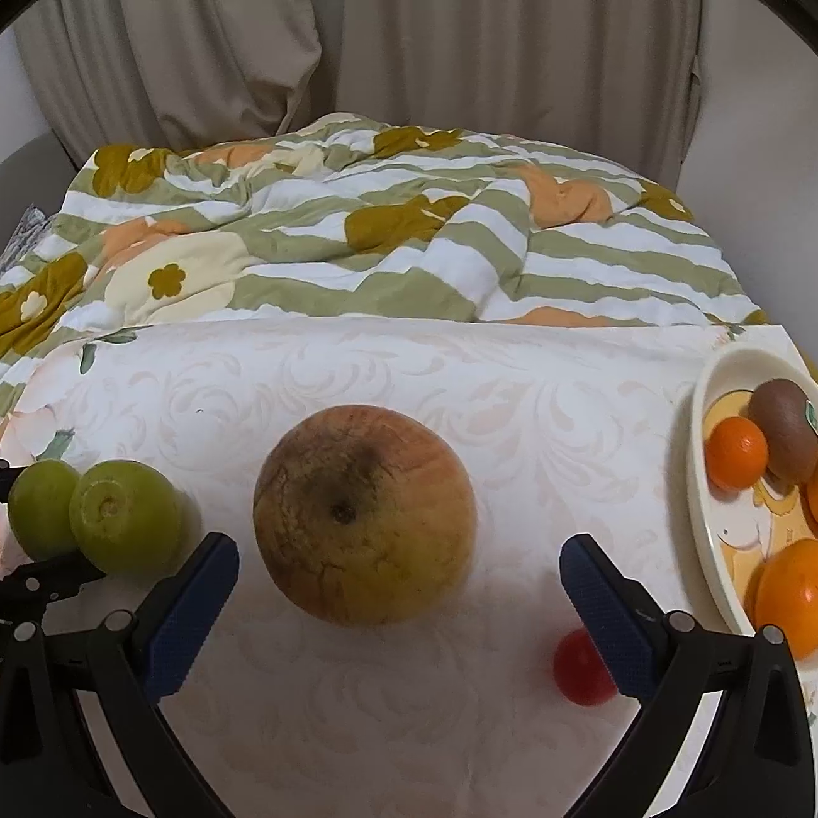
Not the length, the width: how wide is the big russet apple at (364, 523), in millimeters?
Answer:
About 67mm.
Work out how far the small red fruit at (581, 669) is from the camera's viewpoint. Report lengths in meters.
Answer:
Depth: 0.104m.
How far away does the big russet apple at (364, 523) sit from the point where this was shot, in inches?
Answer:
It's roughly 3.9in from the lens.
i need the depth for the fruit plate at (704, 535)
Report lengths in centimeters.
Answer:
11.4cm.
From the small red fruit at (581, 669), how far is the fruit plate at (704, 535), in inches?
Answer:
My estimate is 2.9in.
